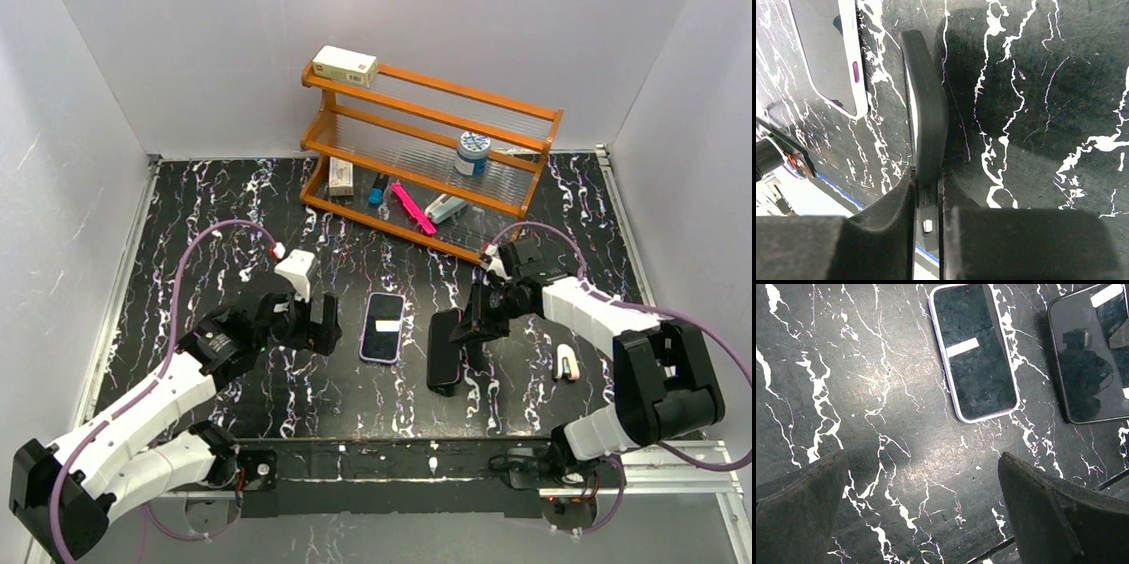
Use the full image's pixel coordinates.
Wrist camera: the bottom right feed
Query: State the lateral offset of the white sticker located at x=964, y=347 with respect to the gripper tips. (in mm) No need to be exact. Format: JSON Use signs: + is right.
Result: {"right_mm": 44}
Query: Along the gripper's forward direction, how far do the fingertips have left to the white sticker located at x=964, y=347? (in mm) No need to be exact. Format: JSON
Result: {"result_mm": 159}
